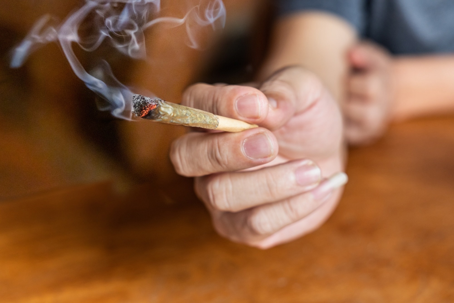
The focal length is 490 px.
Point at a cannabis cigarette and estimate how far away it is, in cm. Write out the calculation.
Position in the image: (184, 115)
Endpoints: (132, 104), (257, 126)
Size in the image = √((257 - 132)² + (126 - 104)²) = 127 px
True size ≈ 6.5 cm
Distance from the camera = focal length · true size / size in the image = 490 · 6.5 / 127 = 25.1 cm
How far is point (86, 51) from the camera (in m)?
0.279
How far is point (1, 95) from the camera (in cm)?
27.8
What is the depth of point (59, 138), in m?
0.303
